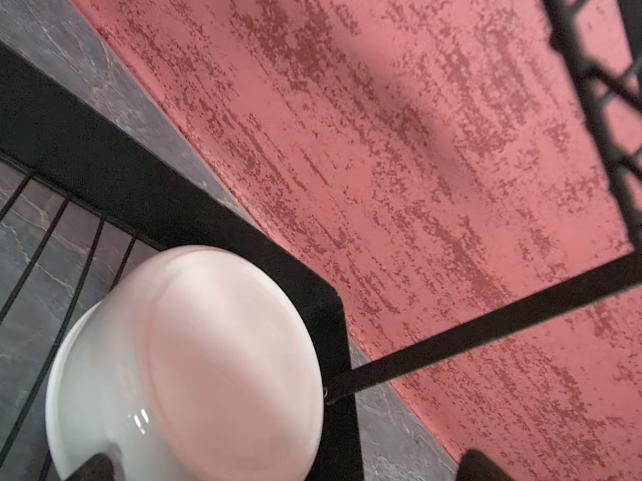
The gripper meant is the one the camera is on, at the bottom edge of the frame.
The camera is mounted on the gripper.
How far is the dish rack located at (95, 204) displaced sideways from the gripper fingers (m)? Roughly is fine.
left 0.09
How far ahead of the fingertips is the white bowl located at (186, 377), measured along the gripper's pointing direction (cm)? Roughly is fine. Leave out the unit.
3
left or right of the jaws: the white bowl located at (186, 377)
left
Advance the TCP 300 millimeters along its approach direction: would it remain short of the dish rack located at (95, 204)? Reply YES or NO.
NO
